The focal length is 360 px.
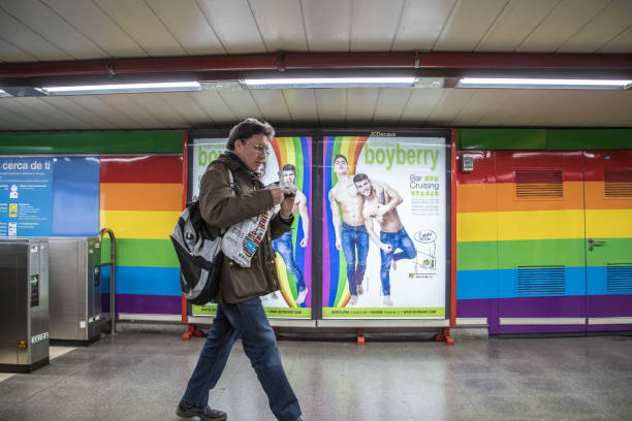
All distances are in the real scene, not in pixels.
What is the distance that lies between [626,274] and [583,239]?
0.70 metres

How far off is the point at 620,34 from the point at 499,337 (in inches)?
131

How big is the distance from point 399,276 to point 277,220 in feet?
7.91

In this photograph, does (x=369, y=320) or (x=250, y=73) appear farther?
(x=369, y=320)

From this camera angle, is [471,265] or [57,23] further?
[471,265]

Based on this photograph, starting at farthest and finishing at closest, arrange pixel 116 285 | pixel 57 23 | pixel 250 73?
1. pixel 116 285
2. pixel 250 73
3. pixel 57 23

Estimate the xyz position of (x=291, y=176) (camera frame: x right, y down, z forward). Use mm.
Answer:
(-281, -388, 4211)

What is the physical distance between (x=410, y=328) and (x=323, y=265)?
1318 millimetres

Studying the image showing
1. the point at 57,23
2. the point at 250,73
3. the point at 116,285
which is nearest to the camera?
the point at 57,23

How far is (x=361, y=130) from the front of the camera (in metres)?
4.18

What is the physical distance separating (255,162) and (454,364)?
2783mm

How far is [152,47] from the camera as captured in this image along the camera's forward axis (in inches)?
106

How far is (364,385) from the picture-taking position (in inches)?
118

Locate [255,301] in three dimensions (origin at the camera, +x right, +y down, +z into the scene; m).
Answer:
(-0.33, 0.50, 2.00)

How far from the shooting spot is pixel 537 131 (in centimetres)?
443

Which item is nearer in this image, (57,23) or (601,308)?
(57,23)

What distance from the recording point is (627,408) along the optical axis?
2625mm

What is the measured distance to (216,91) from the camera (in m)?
3.30

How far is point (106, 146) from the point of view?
15.1ft

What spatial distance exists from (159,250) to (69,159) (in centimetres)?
168

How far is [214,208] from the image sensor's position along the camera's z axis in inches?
72.3

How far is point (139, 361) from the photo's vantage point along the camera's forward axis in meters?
3.51

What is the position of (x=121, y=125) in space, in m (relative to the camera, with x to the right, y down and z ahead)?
(-2.37, -1.04, 4.43)
